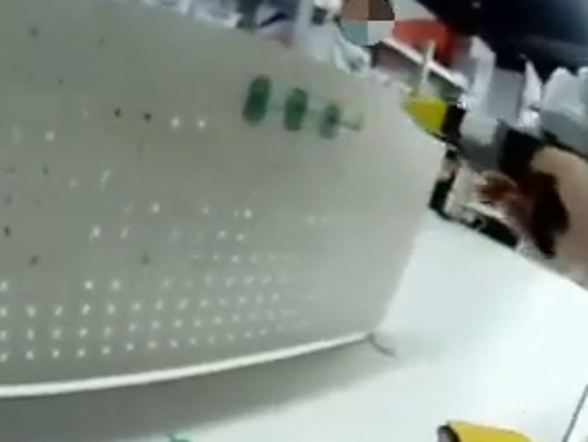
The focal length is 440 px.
Estimate depth: the board located at x=109, y=208. I need it in meters. Round it.
0.34 meters

Depth reading at the point at x=327, y=293 (meters)? Round it.
0.58 meters

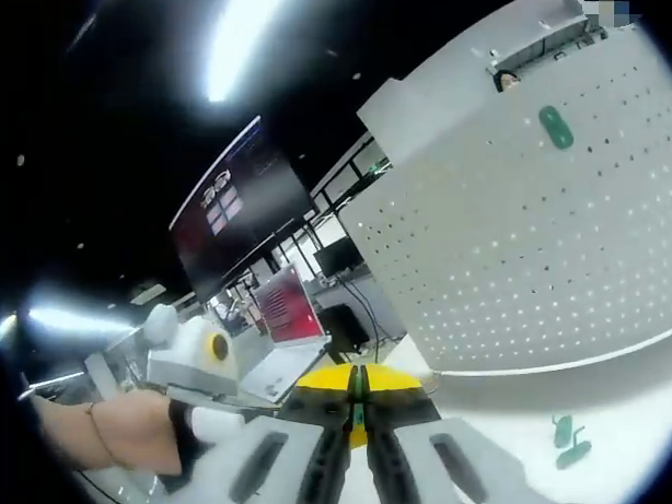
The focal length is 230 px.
Estimate depth: the plate located at x=517, y=238. I need it in meters. Round it.
0.20 meters

Depth reading at the point at x=442, y=97 (meters)? Round it.
1.99 meters

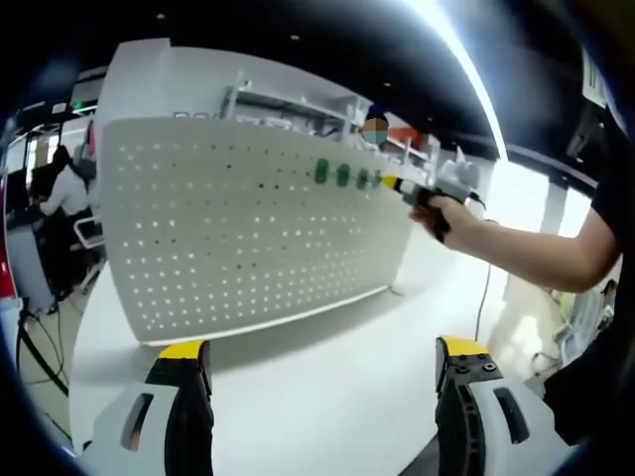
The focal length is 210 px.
Estimate depth: the tall white pegboard located at x=238, y=228. I need it in meters. Round it.
0.29 meters

Depth reading at the point at x=491, y=177 (meters)? Round it.
3.77 meters

